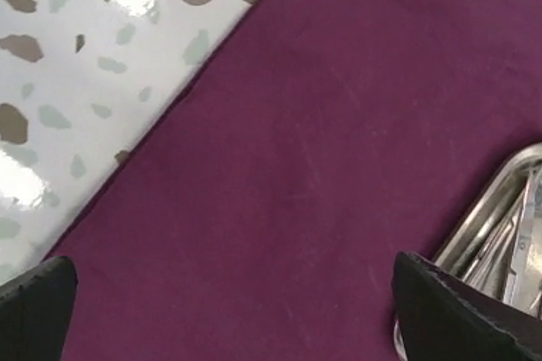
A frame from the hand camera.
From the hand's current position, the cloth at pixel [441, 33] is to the right.
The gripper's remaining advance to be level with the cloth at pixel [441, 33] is 0.182m.
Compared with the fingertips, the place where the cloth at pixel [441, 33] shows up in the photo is higher.
